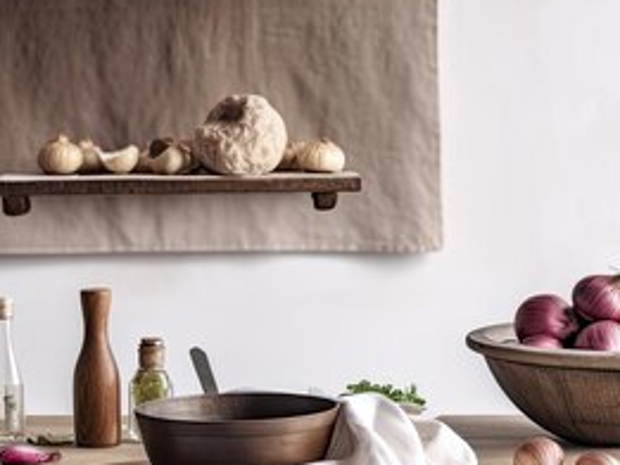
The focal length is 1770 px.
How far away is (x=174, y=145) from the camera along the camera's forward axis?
13.7 feet

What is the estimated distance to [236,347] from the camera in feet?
14.4

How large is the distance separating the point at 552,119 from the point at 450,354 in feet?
2.07

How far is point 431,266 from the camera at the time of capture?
4.35 metres

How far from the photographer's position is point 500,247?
4338 millimetres

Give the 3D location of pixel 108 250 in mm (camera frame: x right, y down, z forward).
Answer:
(-494, 44, 4363)

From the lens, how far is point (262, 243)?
4344 millimetres

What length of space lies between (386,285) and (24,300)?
89 cm

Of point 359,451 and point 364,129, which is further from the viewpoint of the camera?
point 364,129

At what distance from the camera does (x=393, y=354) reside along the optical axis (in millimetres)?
4376

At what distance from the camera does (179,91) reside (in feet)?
14.2

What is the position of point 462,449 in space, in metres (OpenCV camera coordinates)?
(0.18, 0.26, 2.14)

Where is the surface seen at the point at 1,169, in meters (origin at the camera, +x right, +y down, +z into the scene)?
(-0.75, -0.15, 4.33)

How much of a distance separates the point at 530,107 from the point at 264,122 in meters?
0.68

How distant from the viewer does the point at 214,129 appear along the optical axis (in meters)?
4.10

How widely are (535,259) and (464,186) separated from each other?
25cm

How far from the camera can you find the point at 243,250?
4.34 meters

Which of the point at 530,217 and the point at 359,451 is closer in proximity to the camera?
the point at 359,451

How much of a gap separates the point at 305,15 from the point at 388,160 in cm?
41

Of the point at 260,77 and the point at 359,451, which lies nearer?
the point at 359,451

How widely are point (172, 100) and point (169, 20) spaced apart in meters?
0.20
